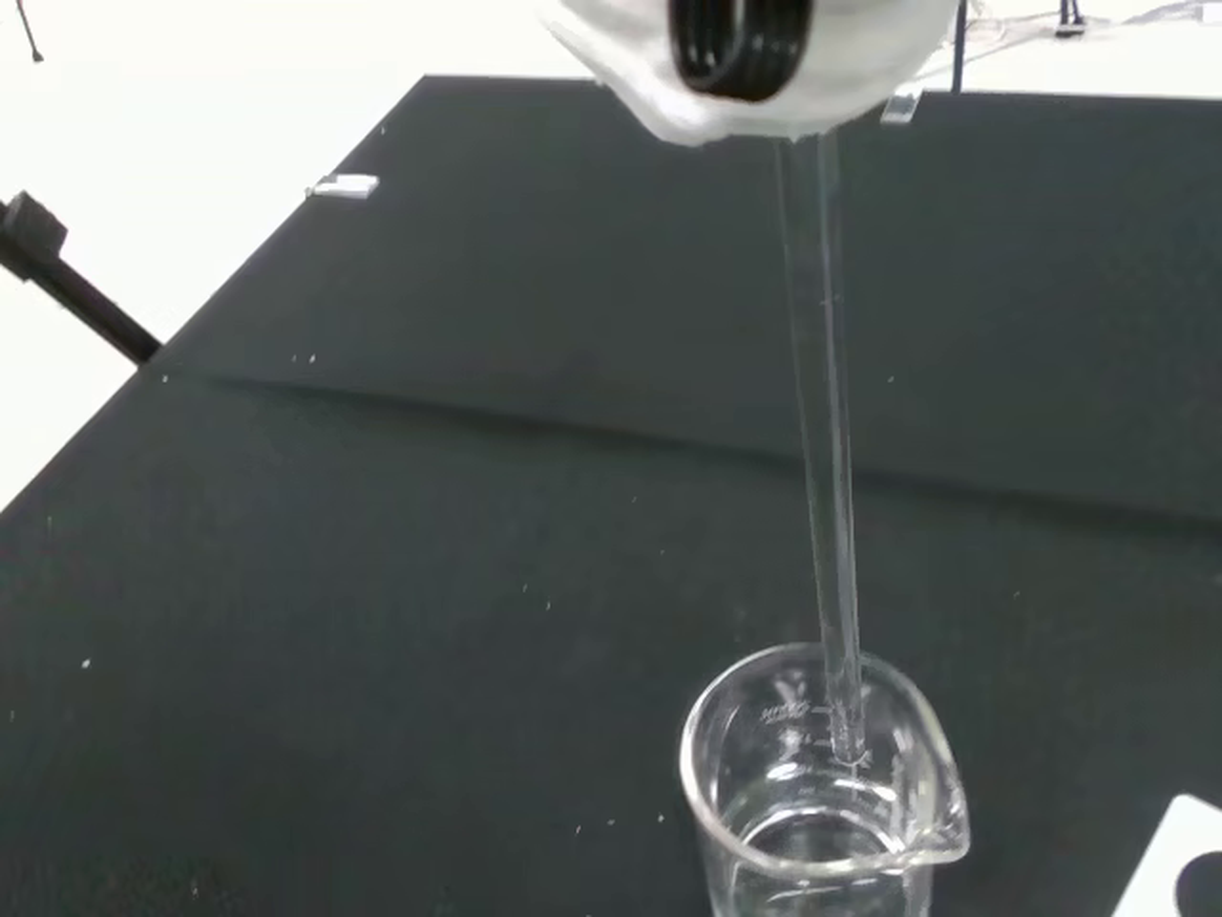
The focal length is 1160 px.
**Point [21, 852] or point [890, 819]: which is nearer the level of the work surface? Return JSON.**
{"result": "point [21, 852]"}

